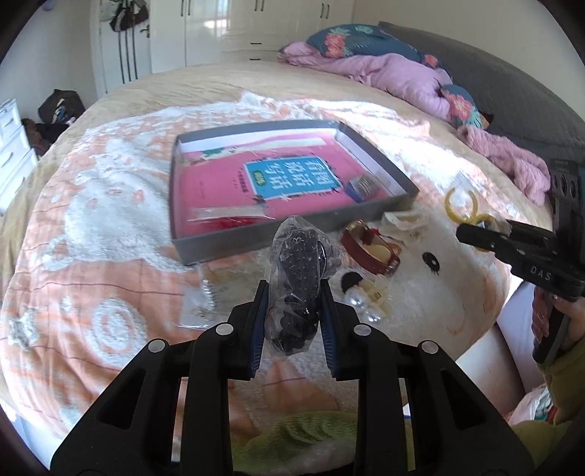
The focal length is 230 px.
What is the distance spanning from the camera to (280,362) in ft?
0.51

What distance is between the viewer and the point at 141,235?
21.5 cm

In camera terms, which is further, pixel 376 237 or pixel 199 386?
pixel 376 237

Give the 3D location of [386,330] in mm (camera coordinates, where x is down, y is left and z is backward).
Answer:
(87, -85, -177)

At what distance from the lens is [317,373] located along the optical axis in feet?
0.50

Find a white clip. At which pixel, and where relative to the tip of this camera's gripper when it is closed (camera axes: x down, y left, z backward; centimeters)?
[406,219], offset (-5.1, -13.9, -11.8)

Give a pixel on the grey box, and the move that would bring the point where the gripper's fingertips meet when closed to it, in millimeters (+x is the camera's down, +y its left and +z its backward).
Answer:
(244, 234), offset (-34, 43, -69)

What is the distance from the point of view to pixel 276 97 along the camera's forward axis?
1.932ft

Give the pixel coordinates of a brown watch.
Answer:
[371,250]

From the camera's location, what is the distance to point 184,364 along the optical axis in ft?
0.20

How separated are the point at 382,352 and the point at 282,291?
5.4 cm

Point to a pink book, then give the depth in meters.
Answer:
(263, 179), 0.293 meters

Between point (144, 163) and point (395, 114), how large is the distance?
0.73 m

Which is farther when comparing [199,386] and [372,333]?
[372,333]

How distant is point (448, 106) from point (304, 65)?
3.295ft

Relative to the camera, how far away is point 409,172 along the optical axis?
35.5 cm

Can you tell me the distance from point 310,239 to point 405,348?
0.07 metres

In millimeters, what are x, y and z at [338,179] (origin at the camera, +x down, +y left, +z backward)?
(-79, -68, -320)

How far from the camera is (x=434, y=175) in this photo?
1.258 feet

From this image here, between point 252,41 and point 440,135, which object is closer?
point 440,135

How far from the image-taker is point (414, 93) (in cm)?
83.4
